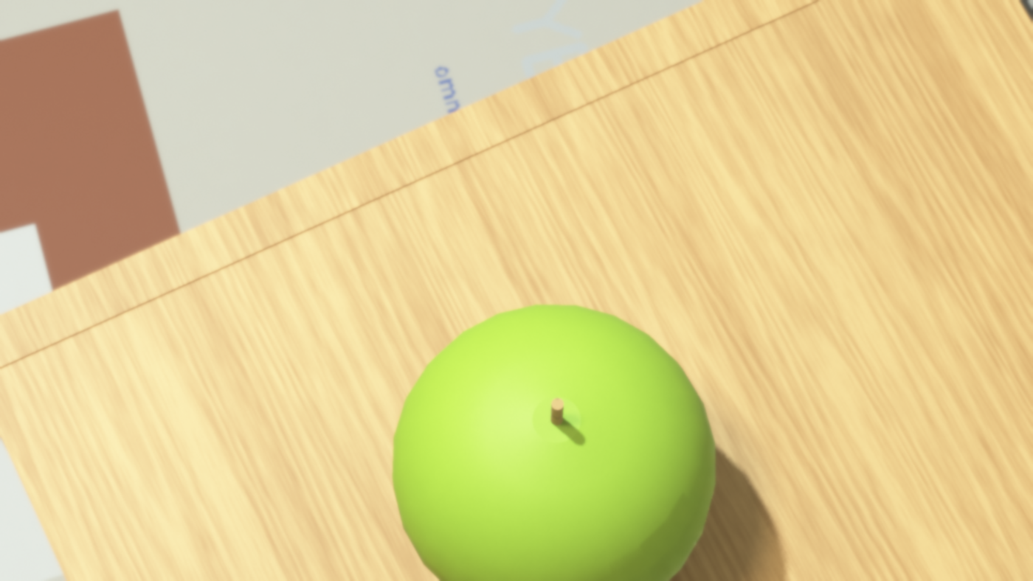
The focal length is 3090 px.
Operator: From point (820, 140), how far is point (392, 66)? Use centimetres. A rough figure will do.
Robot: 54 centimetres
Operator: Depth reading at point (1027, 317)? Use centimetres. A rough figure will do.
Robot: 70 centimetres
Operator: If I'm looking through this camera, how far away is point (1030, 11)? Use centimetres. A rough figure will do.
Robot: 123 centimetres
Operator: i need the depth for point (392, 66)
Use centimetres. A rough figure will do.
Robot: 123 centimetres
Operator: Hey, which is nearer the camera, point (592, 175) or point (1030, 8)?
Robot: point (592, 175)
